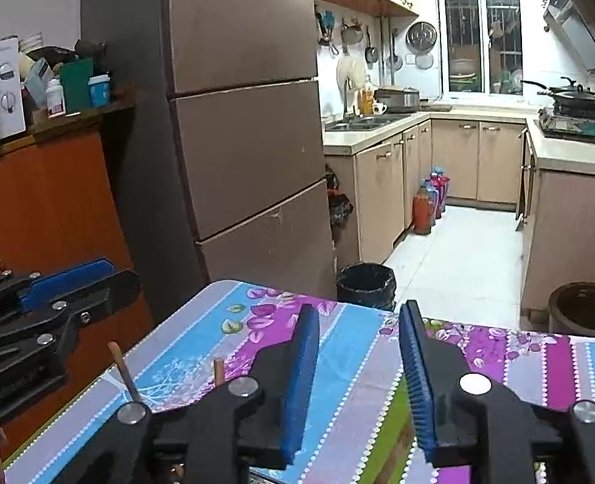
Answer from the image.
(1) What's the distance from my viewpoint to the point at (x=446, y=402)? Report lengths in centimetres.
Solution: 7.1 cm
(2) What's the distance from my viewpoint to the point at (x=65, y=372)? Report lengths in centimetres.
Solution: 11.0 cm
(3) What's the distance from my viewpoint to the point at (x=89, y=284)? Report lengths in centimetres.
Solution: 16.0 cm
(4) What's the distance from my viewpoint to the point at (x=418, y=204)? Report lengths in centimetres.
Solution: 249.0 cm
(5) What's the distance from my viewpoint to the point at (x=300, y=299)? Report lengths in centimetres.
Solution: 67.0 cm
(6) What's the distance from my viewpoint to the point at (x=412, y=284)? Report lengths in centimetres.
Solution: 198.6 cm
